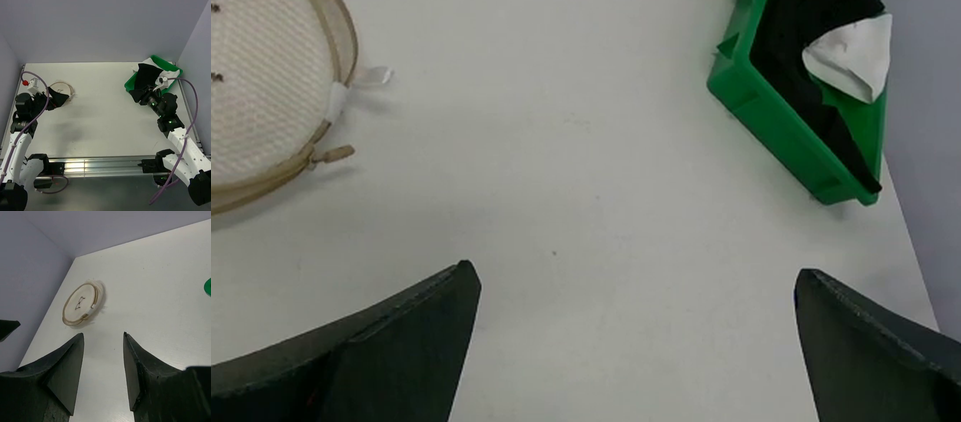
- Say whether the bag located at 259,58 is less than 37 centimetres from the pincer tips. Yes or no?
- yes
